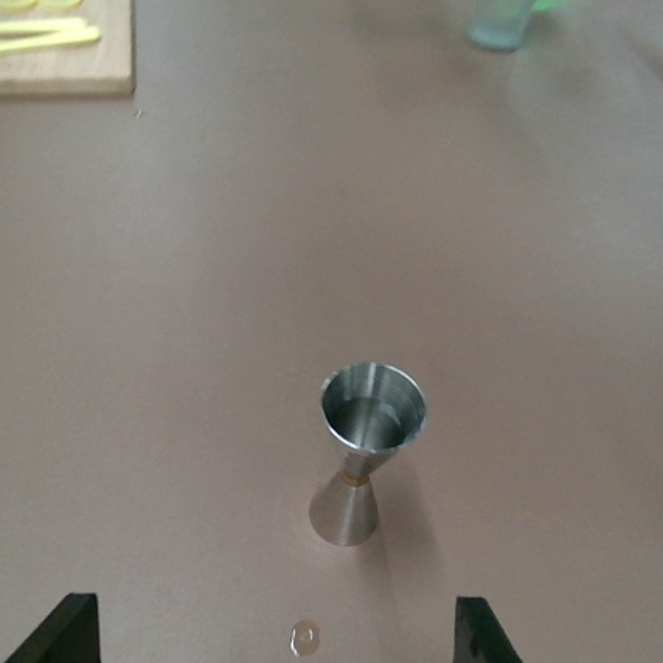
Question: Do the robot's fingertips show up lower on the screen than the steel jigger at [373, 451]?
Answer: Yes.

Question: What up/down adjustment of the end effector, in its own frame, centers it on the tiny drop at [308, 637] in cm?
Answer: Down: 8.6cm.

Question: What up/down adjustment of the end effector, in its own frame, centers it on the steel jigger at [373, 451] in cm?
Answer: Up: 1.8cm.

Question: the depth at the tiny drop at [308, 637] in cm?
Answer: Around 31.5cm.

